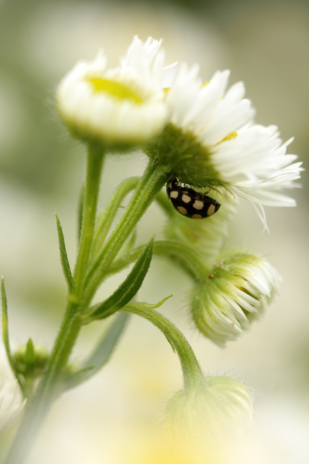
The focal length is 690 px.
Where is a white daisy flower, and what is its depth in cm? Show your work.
Location: (224, 141)
Endpoints: (168, 91), (293, 204)
Size in pixels = √((293 − 168)² + (204 − 91)²) = 169 px
Real size ≈ 1.3 cm
Distance = focal length × real size / size in pixels = 690 × 1.3 / 169 = 5.3 cm
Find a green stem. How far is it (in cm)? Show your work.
Location: (88, 214)
Endpoints: (78, 296), (96, 145)
Size in pixels = √((96 − 78)² + (296 − 145)²) = 152 px
Real size ≈ 1.1 cm
Distance = focal length × real size / size in pixels = 690 × 1.1 / 152 = 5.0 cm
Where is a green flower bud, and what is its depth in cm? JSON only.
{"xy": [233, 296], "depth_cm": 5.9}
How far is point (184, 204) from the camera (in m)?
0.061
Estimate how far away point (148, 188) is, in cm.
5.5
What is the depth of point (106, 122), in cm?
4.4
